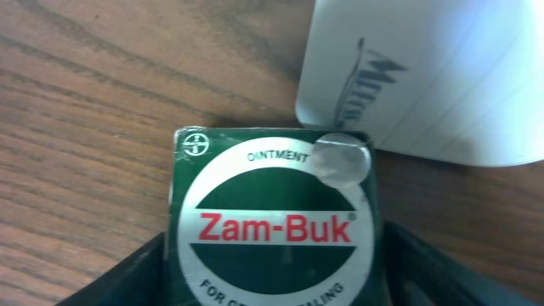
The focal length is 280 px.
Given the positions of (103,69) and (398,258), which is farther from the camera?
(103,69)

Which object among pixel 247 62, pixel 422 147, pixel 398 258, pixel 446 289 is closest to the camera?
pixel 446 289

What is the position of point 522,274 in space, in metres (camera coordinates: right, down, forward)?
(0.093, 0.045, 0.101)

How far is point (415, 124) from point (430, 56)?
0.096 feet

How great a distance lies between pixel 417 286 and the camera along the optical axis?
74 millimetres

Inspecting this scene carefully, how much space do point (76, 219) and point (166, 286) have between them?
0.170 ft

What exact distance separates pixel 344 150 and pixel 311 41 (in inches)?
1.38

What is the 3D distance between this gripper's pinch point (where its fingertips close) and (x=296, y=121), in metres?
0.054

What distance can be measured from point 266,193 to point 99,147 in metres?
0.076

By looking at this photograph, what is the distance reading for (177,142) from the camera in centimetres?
8.9

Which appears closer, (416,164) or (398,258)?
(398,258)

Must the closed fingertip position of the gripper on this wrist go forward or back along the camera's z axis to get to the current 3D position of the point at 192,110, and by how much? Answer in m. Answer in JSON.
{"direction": "forward", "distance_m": 0.023}

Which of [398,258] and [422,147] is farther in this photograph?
[422,147]

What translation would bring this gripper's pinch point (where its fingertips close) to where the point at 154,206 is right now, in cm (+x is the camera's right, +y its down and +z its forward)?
(-4.4, -1.4, 1.1)

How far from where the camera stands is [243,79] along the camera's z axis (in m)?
0.123

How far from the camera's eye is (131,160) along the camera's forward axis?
0.111 metres

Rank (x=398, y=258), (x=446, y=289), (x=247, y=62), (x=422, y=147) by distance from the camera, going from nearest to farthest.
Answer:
(x=446, y=289), (x=398, y=258), (x=422, y=147), (x=247, y=62)

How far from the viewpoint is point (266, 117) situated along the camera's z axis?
0.385ft

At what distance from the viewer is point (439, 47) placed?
0.067 m

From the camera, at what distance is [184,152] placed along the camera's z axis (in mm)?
88

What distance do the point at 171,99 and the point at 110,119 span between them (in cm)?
2.6

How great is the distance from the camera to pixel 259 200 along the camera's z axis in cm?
8.4

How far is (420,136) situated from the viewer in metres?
0.099

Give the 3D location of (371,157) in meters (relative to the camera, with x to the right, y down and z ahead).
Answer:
(0.033, 0.002, 0.089)

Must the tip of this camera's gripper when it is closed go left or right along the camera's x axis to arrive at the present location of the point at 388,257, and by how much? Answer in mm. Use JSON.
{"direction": "right", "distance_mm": 39}

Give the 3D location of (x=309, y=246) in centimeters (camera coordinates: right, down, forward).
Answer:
(1.2, 2.8, 8.1)

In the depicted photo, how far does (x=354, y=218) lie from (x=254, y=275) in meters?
0.034
